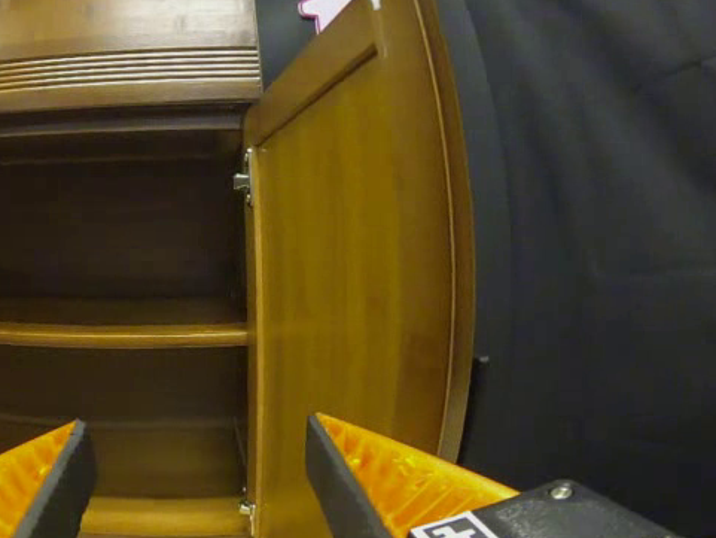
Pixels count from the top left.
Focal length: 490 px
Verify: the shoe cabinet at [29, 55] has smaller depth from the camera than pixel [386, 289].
no
